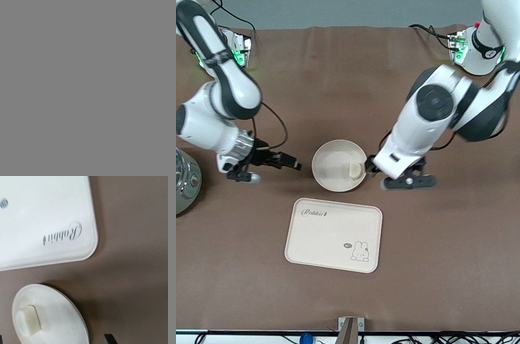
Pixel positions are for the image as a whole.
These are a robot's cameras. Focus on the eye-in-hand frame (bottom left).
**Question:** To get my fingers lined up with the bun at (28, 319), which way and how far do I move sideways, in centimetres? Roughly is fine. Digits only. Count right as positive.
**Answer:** -6

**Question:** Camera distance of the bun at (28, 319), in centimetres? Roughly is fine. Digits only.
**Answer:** 36

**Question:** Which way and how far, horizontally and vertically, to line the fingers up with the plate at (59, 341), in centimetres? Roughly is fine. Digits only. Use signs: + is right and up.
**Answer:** [0, -10]

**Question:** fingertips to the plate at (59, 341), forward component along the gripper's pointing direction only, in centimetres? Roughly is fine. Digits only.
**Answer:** 19

